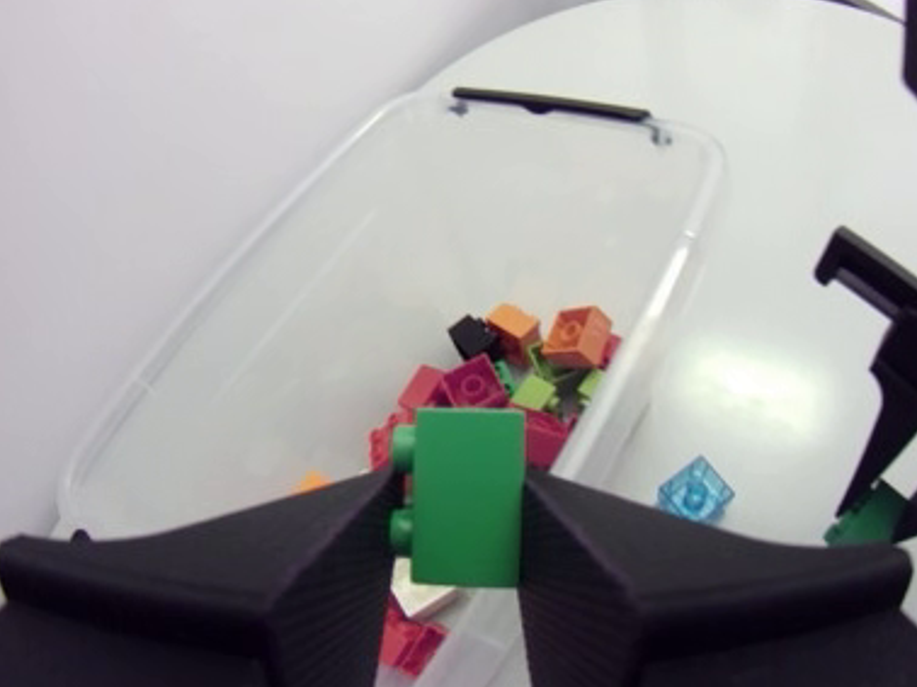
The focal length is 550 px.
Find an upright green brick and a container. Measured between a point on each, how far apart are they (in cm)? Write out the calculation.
Upright green brick: pixel (466, 498), depth ≈ 9.6 cm
Container: pixel (428, 226), depth ≈ 32.9 cm
Offset in the image plane ≈ 9.6 cm
Depth offset = 32.9 - 9.6 = 23.3 cm
Straight-line distance = √(offset in the image plane² + depth offset²) = √(9.6² + 23.3²) = 25.2 cm
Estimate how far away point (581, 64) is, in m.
0.603
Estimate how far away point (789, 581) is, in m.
0.039
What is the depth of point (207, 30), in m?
0.424
